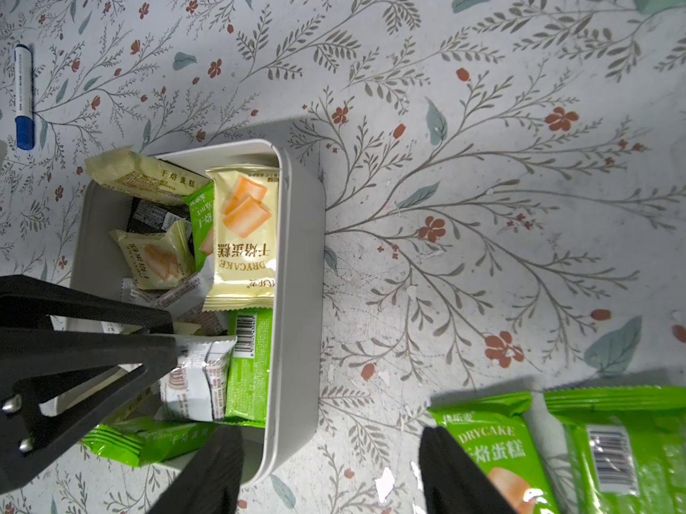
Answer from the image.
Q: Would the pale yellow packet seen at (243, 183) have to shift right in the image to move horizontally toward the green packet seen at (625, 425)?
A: yes
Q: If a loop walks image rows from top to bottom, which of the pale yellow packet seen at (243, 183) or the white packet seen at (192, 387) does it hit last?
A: the white packet
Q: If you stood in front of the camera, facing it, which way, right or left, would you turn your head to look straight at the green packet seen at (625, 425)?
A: left
